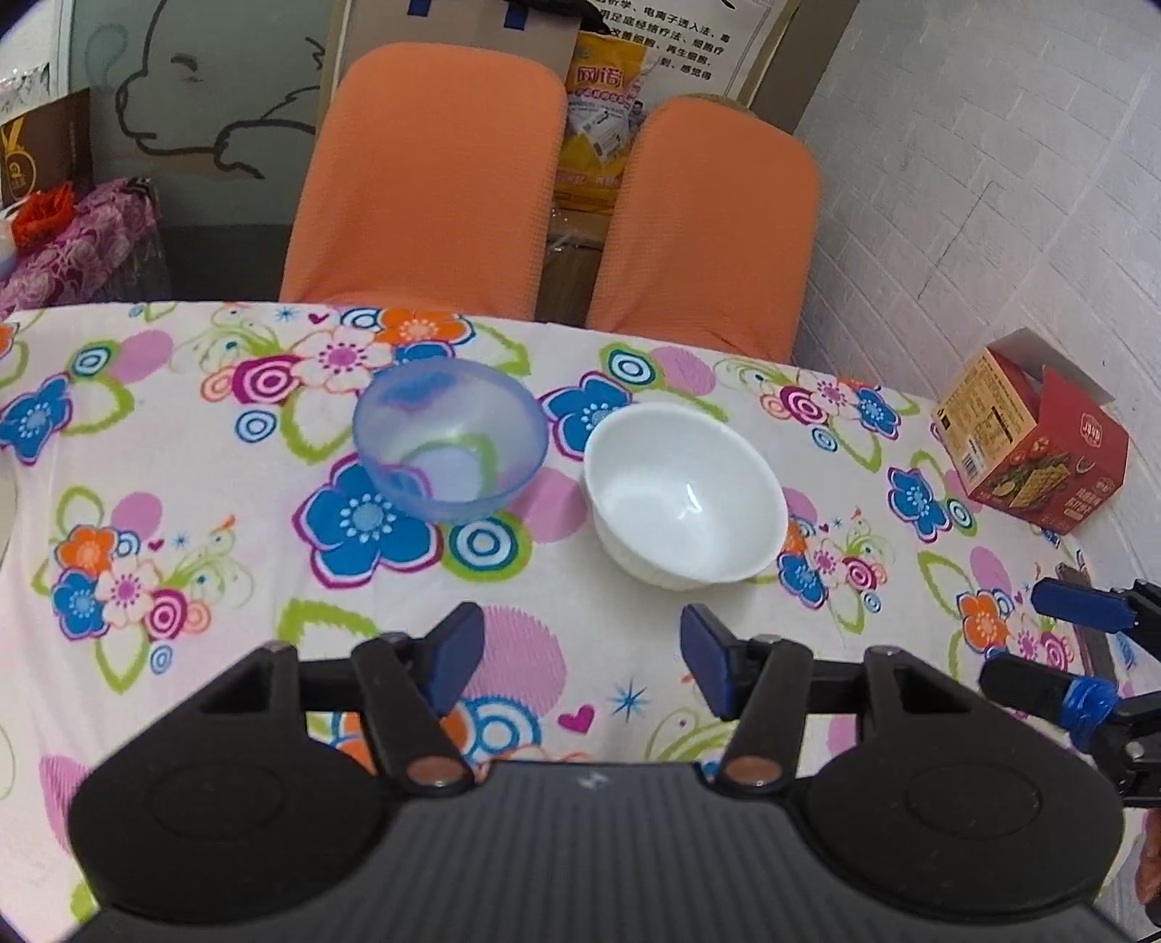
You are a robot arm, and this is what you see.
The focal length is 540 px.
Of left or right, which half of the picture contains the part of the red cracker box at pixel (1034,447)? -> right
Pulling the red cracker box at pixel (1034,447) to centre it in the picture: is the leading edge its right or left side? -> left
